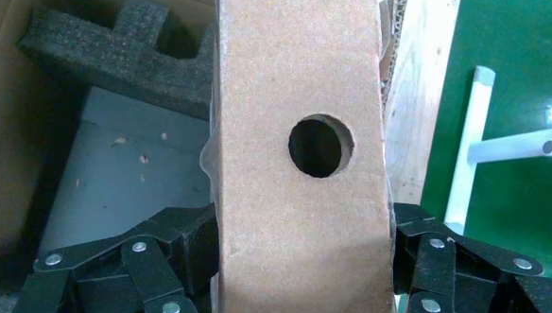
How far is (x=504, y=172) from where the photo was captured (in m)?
1.222

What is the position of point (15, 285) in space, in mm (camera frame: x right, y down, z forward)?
(-244, 121, 378)

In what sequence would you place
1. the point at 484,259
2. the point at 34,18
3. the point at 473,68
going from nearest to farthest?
1. the point at 484,259
2. the point at 34,18
3. the point at 473,68

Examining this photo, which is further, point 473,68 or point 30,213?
point 473,68

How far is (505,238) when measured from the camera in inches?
47.76

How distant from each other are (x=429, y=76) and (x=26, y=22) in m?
1.047

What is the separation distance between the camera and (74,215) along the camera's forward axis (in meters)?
0.469

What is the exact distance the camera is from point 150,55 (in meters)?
0.405

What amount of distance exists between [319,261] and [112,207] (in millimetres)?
411

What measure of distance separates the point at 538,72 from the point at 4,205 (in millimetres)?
1362

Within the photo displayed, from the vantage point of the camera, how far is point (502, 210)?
3.989ft

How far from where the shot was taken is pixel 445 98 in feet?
3.894

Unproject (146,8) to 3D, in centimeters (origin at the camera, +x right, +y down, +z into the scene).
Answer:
(-12.7, -14.4, 40.9)

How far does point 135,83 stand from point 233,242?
326 mm

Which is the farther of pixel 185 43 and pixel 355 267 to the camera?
pixel 185 43

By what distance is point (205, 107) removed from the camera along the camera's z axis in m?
0.421

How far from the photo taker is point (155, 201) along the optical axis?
1.591 ft

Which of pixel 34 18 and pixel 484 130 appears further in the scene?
pixel 484 130

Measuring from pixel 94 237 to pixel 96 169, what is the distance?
0.258 feet

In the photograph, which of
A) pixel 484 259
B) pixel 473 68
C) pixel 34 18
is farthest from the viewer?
pixel 473 68

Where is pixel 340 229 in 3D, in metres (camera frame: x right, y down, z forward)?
(0.019, 0.022, 0.122)

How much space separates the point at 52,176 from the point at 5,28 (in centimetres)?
17.2

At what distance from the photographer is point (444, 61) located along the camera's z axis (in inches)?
46.83
